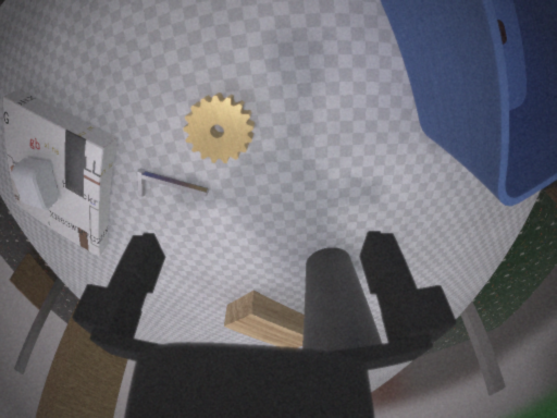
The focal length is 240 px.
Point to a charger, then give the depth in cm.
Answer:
(35,183), 12.3 cm

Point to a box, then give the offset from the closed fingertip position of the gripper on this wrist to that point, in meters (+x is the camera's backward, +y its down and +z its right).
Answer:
(71, 164), offset (-0.024, -0.055, -0.159)

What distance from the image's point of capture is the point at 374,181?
0.178 meters

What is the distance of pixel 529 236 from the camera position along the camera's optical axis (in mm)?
1470

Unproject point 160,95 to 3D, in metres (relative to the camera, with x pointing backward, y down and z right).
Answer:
(-0.137, -0.077, -0.080)

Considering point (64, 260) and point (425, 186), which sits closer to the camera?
point (425, 186)

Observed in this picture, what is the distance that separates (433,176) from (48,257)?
20.80 inches

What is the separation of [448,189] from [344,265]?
0.121 meters

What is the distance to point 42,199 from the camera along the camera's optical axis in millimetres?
134

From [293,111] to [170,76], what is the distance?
86 mm

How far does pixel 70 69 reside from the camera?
4.45 inches

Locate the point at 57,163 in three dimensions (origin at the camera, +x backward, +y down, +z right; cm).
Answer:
(-14.0, -3.9, -18.9)

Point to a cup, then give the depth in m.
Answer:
(335, 304), 0.168 m

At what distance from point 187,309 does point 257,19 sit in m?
0.344

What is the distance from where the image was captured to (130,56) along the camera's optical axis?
117 millimetres

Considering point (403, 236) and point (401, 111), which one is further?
point (403, 236)

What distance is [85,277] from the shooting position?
278mm

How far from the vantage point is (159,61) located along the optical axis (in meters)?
0.122

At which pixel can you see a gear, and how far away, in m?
(211, 136), 0.145 m

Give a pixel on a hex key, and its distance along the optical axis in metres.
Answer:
[169, 182], 0.172 metres

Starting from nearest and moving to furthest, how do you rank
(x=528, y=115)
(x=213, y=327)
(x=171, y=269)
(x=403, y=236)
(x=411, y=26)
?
(x=411, y=26) < (x=528, y=115) < (x=403, y=236) < (x=171, y=269) < (x=213, y=327)

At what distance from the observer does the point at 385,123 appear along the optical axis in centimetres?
14.9

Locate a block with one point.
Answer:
[265, 320]
